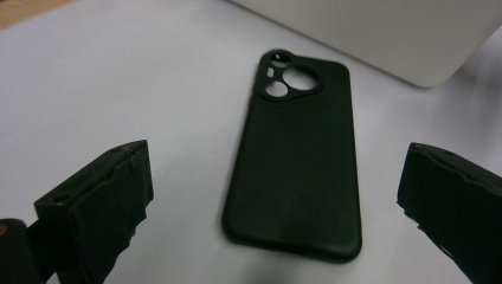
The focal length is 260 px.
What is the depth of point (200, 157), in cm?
17.1
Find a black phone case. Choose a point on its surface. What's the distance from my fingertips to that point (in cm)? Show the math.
Where the fingertips would meet: at (272, 159), depth ≈ 11.4 cm
Black phone case: at (296, 160), depth ≈ 16.3 cm
Forward = object depth - fingertip depth = 16.3 - 11.4 = 4.9 cm
Right of the fingertips ≈ 1.9 cm
Down from the fingertips ≈ 0.4 cm
Straight-line distance = √(forward² + right² + down²) = √(4.9² + 1.9² + 0.4²) = 5.3 cm
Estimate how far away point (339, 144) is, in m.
0.17
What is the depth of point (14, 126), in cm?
17.6
